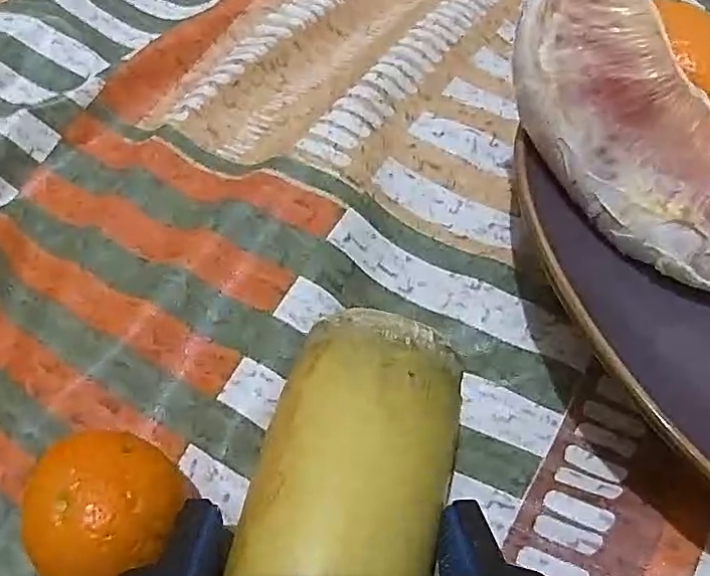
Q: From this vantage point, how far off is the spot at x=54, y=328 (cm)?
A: 15.8
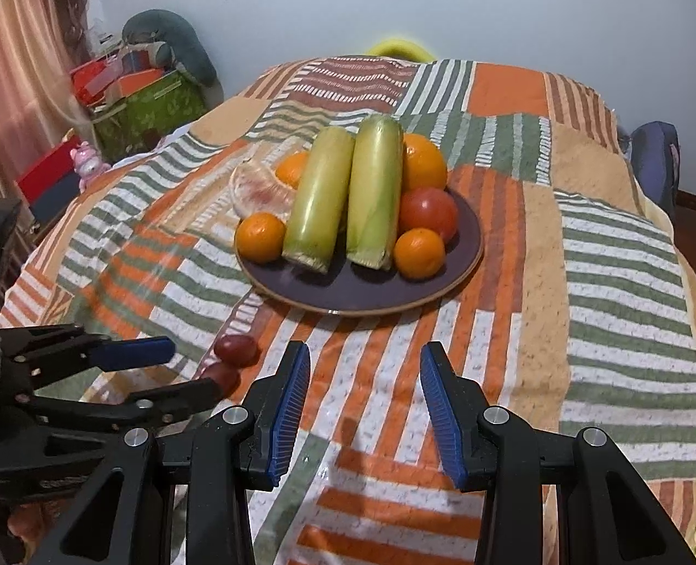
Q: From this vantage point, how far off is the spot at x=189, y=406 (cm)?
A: 14.6
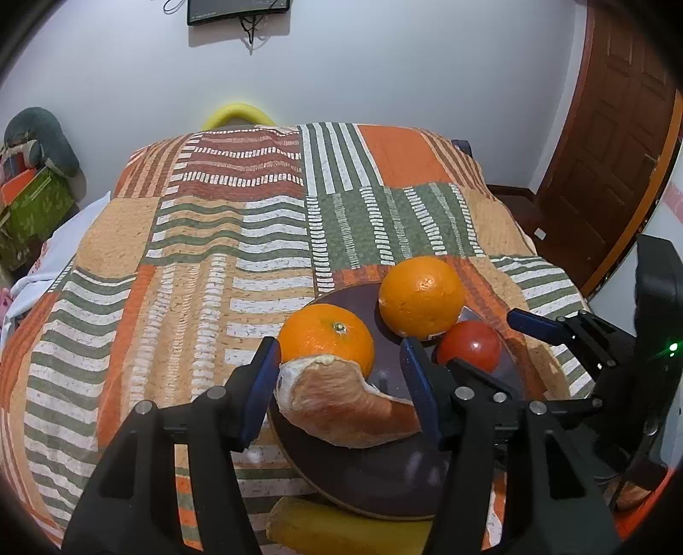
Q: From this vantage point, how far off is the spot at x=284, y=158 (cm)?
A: 35.5
